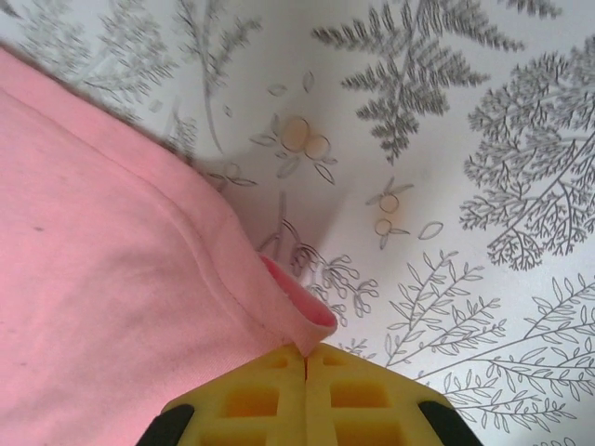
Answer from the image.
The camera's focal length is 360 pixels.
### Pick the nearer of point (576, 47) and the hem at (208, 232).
Point (576, 47)

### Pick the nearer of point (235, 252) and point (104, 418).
Point (235, 252)

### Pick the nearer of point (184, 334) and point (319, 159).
Point (319, 159)

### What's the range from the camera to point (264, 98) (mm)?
139 mm

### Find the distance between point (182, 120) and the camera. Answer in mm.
150 mm

